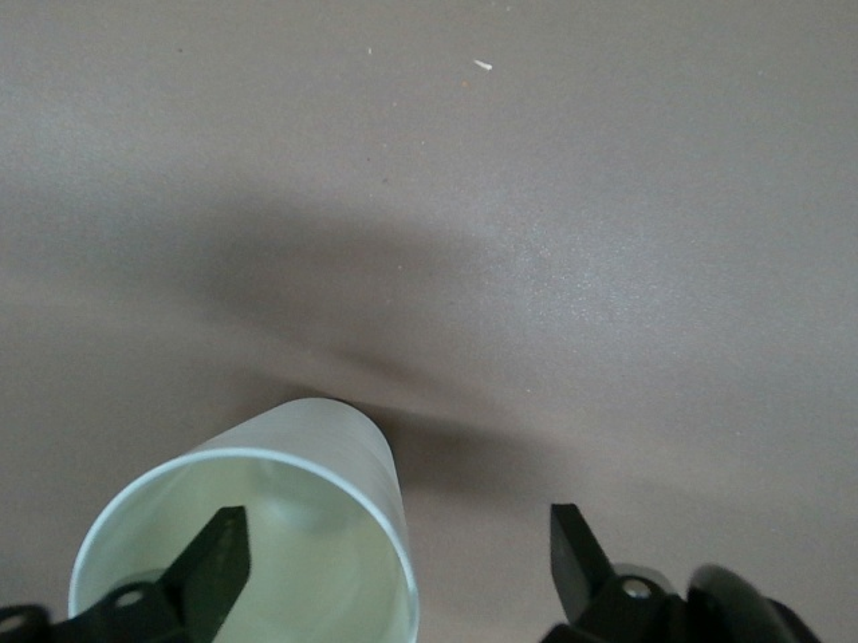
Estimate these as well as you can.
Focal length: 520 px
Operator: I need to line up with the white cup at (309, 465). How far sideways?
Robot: left by 1.7 cm
